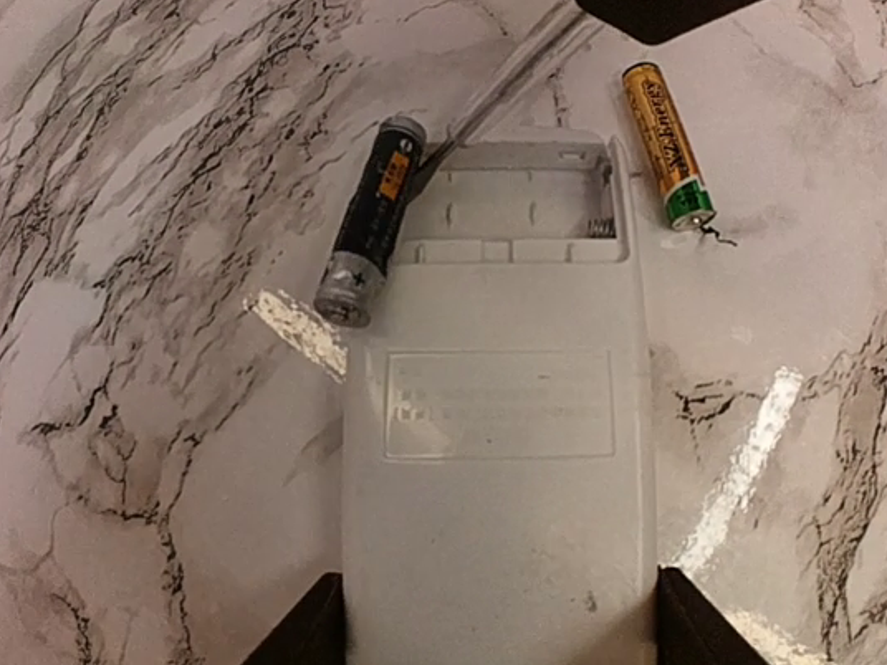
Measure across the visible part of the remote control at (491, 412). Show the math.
Actual span ≈ 5.1 cm
Endpoints: (346, 412), (647, 412)
Apparent span = 647 − 346 = 301 px
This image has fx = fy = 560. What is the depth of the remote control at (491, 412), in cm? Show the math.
Distance = focal length × actual span ÷ apparent span = 560 × 5.1 ÷ 301 = 9.5 cm
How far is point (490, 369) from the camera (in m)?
0.093
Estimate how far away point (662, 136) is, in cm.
11.8
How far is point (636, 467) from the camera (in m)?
0.088
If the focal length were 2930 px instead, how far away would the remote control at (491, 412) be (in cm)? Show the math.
Distance = focal length × actual span ÷ apparent span = 2930 × 5.1 ÷ 301 = 49.6 cm
